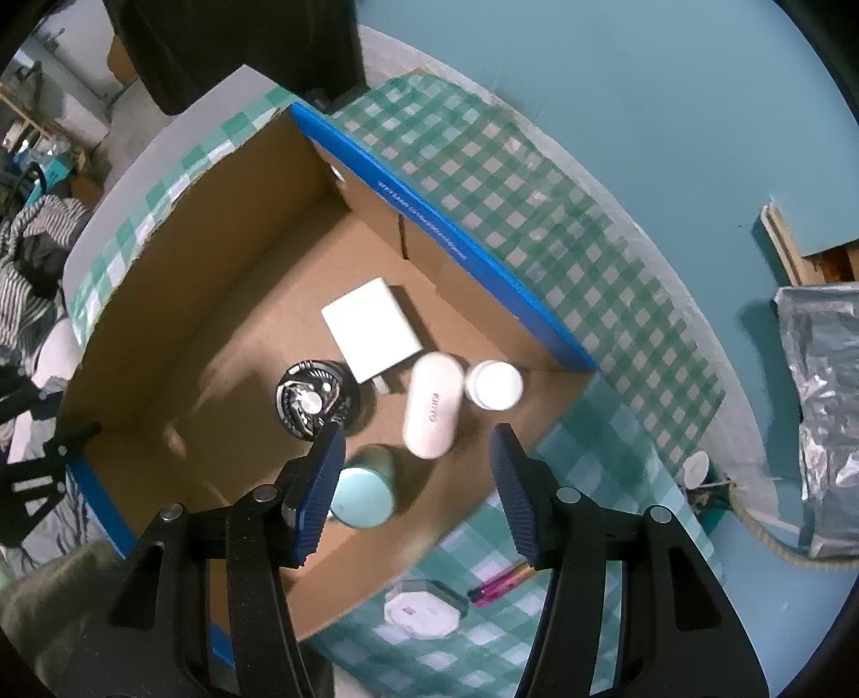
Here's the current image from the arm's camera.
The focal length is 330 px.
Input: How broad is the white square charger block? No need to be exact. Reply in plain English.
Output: In reality, the white square charger block is 0.05 metres wide.
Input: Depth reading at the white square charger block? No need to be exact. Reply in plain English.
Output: Along the camera's viewing axis, the white square charger block is 0.22 metres out.
